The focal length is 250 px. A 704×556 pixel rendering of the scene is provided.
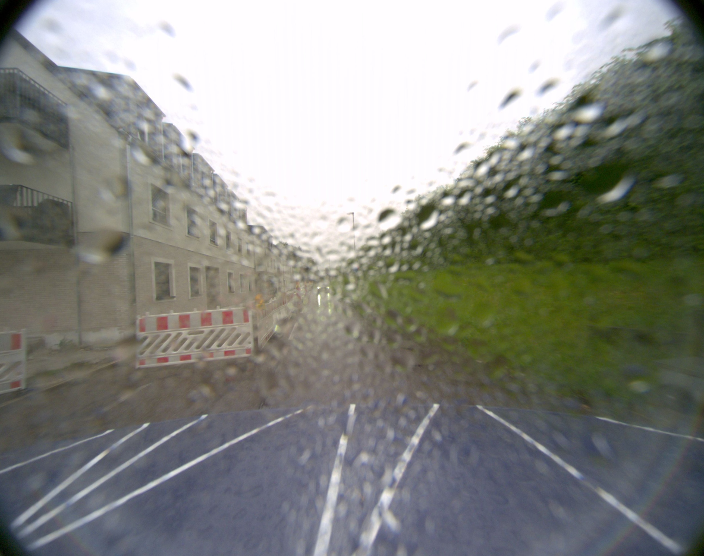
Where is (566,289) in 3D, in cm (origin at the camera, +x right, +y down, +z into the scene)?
(483, 19, 559)

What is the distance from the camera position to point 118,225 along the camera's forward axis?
740 cm

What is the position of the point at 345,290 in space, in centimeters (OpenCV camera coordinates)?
(-89, 112, 2881)

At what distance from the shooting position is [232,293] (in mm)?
17021

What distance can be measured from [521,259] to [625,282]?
3.79m

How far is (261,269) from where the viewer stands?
28.8 meters

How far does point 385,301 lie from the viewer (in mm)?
13886

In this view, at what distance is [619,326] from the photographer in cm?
400

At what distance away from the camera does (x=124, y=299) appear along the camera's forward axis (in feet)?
24.5

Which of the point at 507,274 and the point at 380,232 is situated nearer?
the point at 507,274

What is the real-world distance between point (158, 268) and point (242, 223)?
526 inches

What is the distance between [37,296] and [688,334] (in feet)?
46.0

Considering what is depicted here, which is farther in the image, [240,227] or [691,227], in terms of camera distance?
[240,227]

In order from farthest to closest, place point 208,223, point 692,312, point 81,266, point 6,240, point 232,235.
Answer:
point 232,235, point 208,223, point 81,266, point 6,240, point 692,312

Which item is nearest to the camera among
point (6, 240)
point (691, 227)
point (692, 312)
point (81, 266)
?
point (692, 312)

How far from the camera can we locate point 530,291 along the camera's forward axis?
6287 mm

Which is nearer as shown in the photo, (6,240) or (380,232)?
(6,240)

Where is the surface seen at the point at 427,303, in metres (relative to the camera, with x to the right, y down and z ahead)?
(2.92, 0.88, 9.68)

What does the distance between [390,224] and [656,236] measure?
15489mm

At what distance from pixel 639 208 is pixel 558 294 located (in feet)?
7.64

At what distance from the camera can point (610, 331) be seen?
13.1ft

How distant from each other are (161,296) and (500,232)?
1303cm

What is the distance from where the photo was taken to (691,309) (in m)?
3.67
